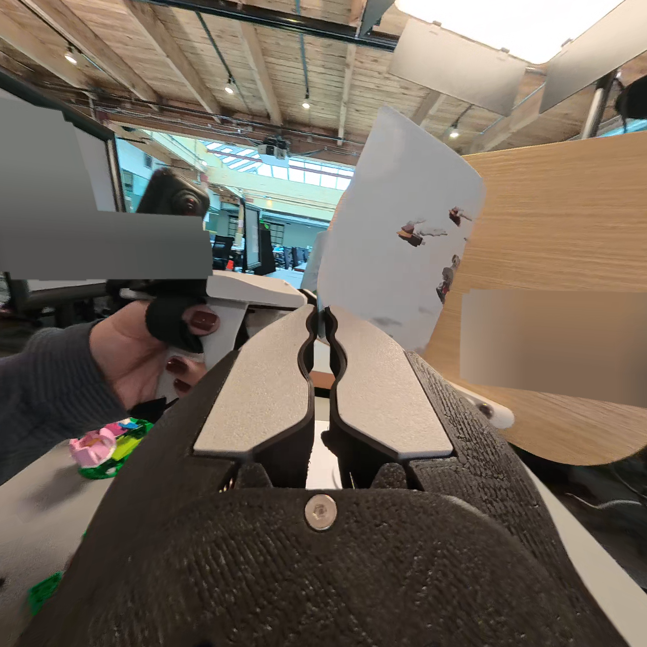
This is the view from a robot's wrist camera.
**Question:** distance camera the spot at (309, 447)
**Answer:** 3.0 in

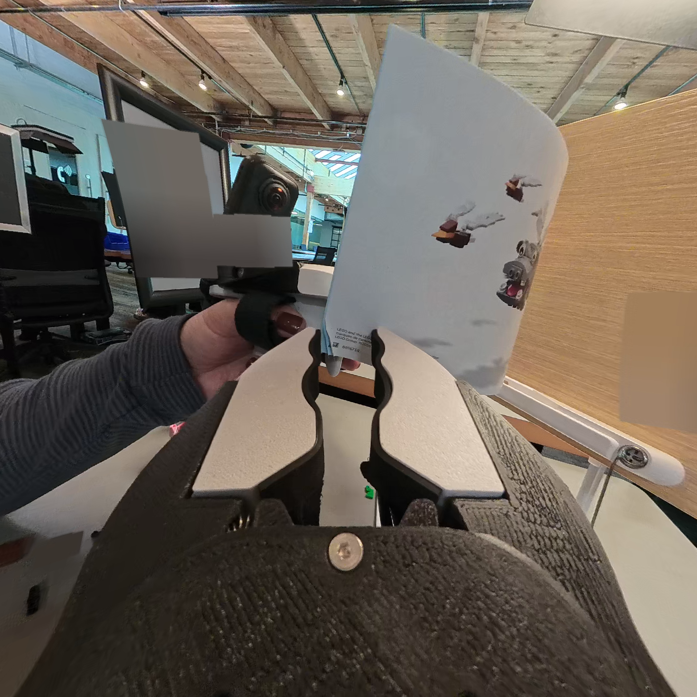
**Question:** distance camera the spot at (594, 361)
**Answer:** 7.3 in

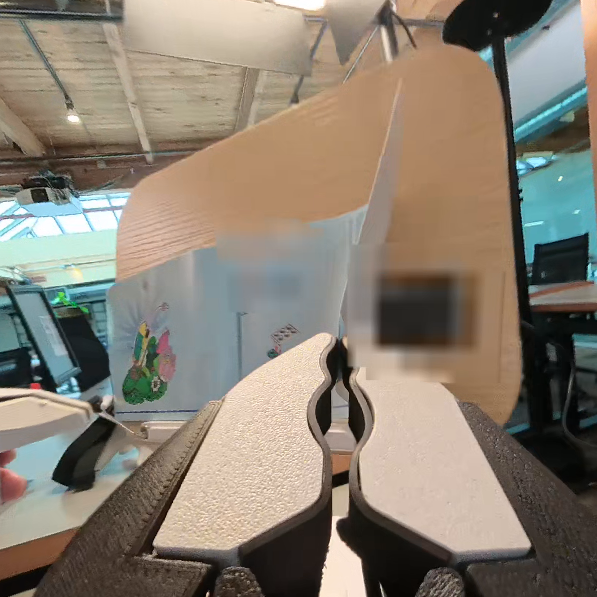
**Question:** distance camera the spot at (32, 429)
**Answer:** 6.4 in

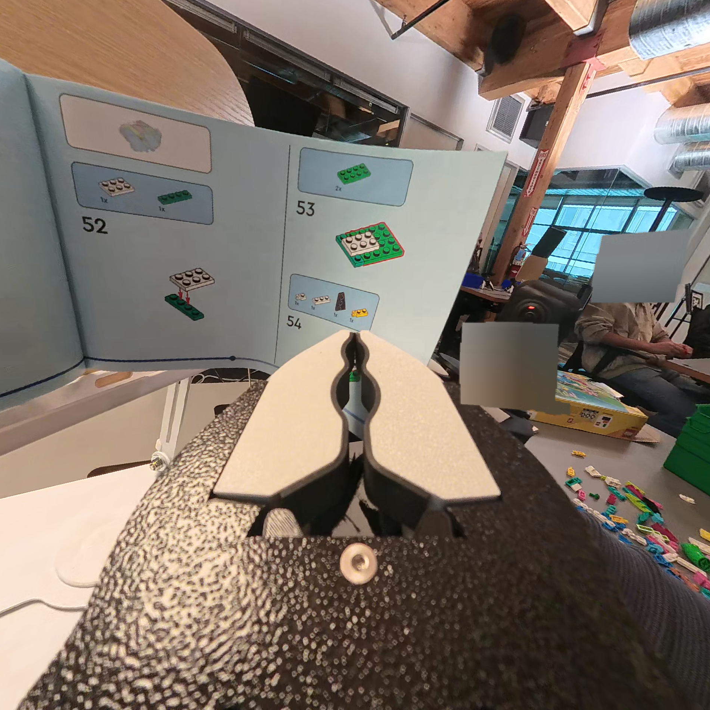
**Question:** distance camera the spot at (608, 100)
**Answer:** 148.9 in

